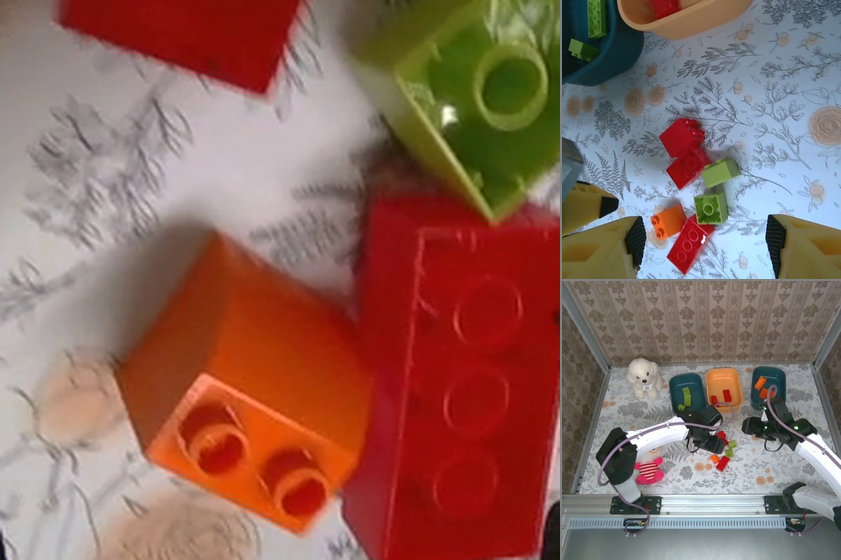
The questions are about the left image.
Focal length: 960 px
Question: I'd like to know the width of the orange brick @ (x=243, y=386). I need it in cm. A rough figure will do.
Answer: Looks like 4cm.

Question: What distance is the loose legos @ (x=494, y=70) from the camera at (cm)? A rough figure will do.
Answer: Around 15cm.

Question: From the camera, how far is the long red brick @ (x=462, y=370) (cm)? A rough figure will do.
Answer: 16cm or so.

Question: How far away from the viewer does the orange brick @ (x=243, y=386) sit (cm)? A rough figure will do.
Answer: Roughly 14cm from the viewpoint.

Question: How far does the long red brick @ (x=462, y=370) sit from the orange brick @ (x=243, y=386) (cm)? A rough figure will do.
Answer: Estimated: 4cm.

